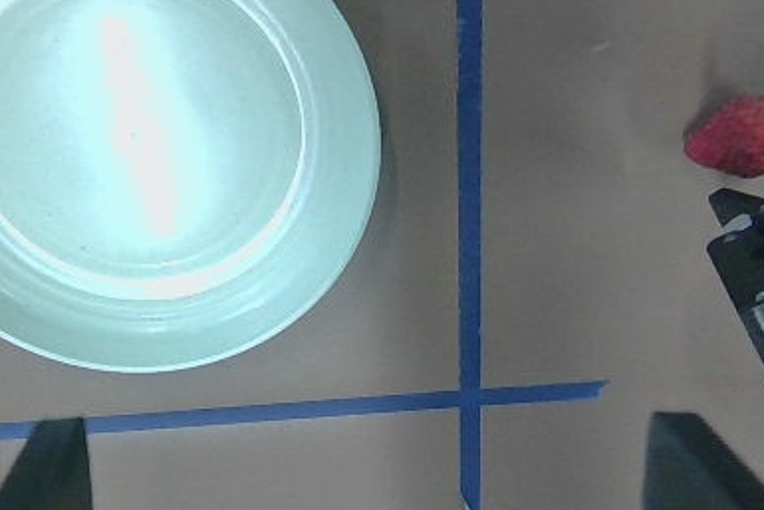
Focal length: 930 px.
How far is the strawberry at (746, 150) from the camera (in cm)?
35.8
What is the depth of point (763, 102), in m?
0.36
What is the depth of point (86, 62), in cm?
35.5
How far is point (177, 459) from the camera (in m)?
0.45
